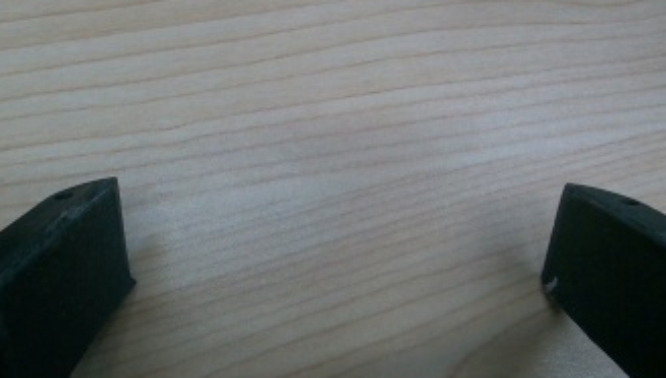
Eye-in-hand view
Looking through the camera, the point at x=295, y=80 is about 122 millimetres away.
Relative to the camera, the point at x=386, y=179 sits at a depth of 112 millimetres.
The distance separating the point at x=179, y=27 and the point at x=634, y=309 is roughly 125 millimetres.
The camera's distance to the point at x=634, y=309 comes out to 73 millimetres.
